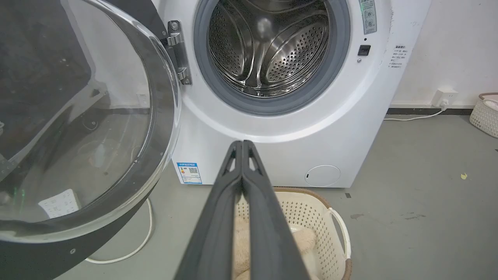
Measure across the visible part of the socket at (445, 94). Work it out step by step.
Real size ≈ 11.4 cm
Edges: (439, 107), (449, 87)
Size in pixels = √((449 − 439)² + (107 − 87)²) = 22 px
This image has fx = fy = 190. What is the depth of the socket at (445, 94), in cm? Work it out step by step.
Depth = focal length × real size ÷ size in pixels = 190 × 11.4 ÷ 22 = 98.5 cm
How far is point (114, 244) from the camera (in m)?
0.564
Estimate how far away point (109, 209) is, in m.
0.254
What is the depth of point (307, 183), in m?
0.655
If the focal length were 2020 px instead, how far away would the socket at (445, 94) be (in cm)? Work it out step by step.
Depth = focal length × real size ÷ size in pixels = 2020 × 11.4 ÷ 22 = 1046.7 cm
